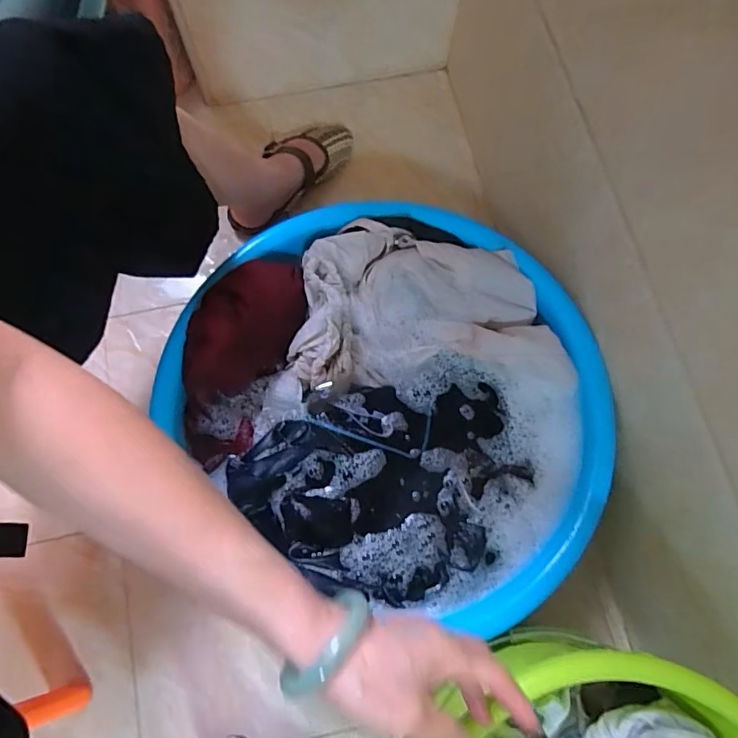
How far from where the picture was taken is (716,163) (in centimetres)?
39.1

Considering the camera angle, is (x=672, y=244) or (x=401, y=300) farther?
(x=401, y=300)

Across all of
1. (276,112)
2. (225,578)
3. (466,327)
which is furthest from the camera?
(276,112)

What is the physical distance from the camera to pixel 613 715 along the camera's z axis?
0.42m

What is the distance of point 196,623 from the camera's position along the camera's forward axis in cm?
63.3

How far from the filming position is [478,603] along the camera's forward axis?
0.53 metres

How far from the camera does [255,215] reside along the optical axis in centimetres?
75.6

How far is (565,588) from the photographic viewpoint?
2.309 ft

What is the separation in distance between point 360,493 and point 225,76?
70.8 cm

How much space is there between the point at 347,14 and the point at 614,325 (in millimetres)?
602

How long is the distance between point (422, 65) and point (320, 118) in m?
0.20

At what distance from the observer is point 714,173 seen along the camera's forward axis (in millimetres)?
395

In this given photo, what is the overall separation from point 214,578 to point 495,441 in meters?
0.38

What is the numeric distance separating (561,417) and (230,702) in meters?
0.52

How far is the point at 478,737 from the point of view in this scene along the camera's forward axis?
1.168 feet

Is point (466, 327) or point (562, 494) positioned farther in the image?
point (466, 327)

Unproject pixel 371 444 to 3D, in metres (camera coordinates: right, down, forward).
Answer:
(0.003, 0.085, 0.575)

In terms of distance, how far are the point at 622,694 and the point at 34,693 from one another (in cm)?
64.5

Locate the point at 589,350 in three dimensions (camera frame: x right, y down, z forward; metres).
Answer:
(0.256, -0.021, 0.593)

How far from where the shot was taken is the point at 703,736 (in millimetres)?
404

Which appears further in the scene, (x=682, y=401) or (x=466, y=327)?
(x=466, y=327)

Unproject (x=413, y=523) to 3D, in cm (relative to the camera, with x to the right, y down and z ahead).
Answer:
(4.8, 16.6, 55.1)

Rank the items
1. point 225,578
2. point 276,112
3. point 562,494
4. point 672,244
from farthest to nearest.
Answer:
point 276,112 > point 562,494 > point 672,244 > point 225,578
